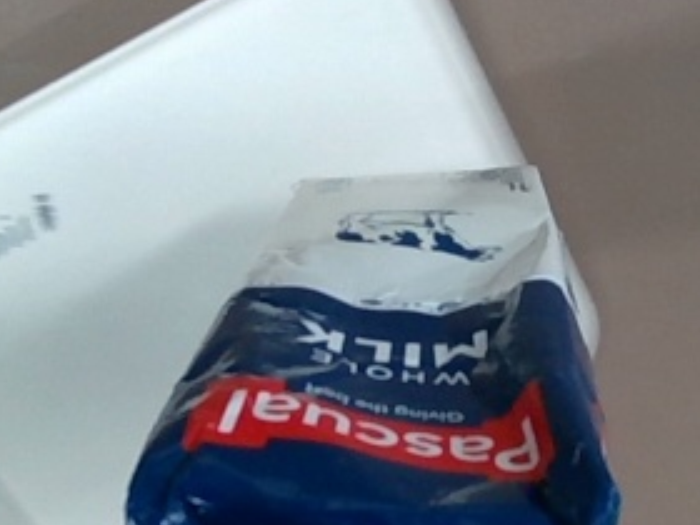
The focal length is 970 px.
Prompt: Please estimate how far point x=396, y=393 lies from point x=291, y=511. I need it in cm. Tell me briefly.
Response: Looks like 3.7 centimeters.

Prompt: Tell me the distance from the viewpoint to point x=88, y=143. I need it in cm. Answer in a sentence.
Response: I'd estimate 41.7 centimeters.

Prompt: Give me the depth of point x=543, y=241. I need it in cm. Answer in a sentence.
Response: It's roughly 22.7 centimeters from the lens.

